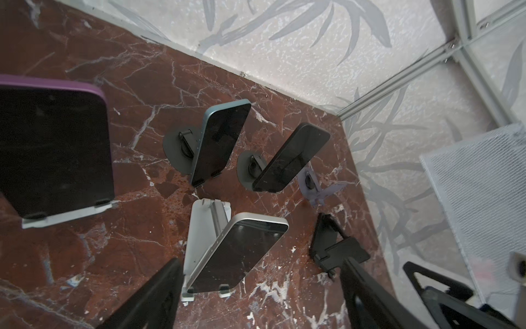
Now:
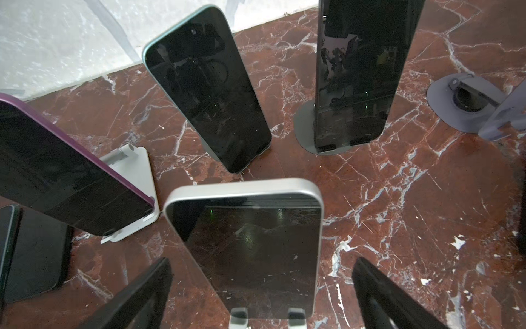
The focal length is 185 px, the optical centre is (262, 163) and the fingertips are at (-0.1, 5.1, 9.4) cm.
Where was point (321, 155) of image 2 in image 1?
[250, 190]
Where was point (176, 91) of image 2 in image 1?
[214, 123]
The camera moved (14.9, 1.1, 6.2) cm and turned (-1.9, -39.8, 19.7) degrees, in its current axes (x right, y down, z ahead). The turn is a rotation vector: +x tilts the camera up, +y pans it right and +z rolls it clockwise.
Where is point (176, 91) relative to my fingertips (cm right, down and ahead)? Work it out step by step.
In image 1: (214, 123)
Lens distortion: small
Without the rotation = (214, 123) rotated by (1.9, 39.8, -19.7) degrees = (333, 111)
Parallax in x = 333 - 176 = 157 px
Pixels from centre = 333 - 262 = 71 px
Depth = (focal length × move right - pixels from centre × move ahead) / parallax = (185 × 14.9 - 71 × 6.2) / 157 = (2756.5 - 440.2) / 157 = 2316.3 / 157 = 14.8 cm
Right of the camera ≈ -6.9 cm
Down from the camera ≈ -5.4 cm
Offset = (right, down, depth) - fingertips = (-6.9, -5.4, 14.8) - (-0.1, 5.1, 9.4) = (-6.8, -10.5, 5.4) cm
Is that point where the fingertips would close? no
